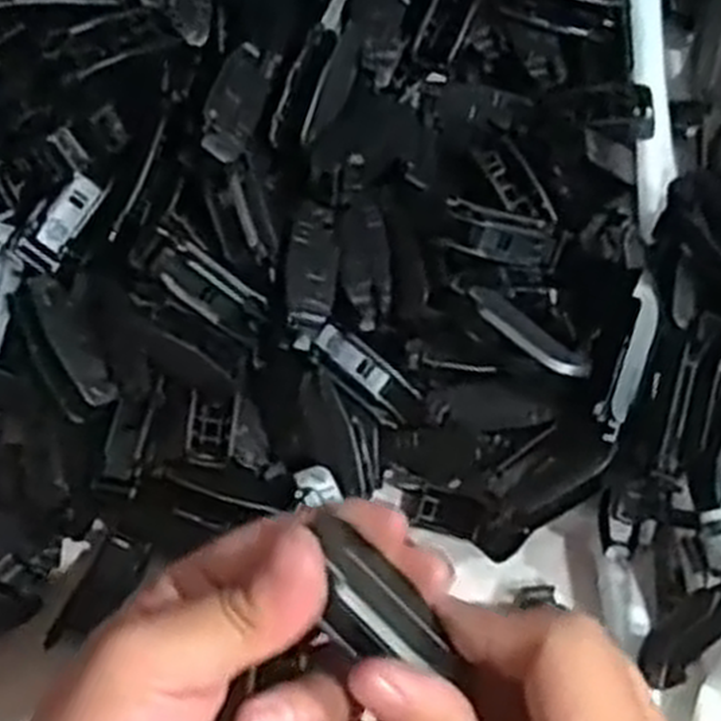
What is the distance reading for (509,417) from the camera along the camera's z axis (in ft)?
1.191

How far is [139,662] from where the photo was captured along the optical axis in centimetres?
23.7

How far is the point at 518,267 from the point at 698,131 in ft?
0.383

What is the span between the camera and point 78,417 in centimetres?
35.9

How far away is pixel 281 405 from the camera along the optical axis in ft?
1.258

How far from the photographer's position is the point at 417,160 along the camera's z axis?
1.265 feet

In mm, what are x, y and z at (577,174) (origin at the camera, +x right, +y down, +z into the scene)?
(80, -68, 387)

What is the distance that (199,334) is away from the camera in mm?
352

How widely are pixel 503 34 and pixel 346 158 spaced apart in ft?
0.296

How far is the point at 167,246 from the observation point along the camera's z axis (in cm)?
33.9

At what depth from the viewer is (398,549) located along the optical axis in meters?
0.254

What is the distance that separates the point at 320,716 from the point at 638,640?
0.490ft

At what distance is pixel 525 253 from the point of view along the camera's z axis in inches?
14.48

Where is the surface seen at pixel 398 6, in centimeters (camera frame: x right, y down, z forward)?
(1.5, -13.3, 40.4)

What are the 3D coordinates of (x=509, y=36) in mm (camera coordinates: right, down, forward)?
(56, -122, 404)
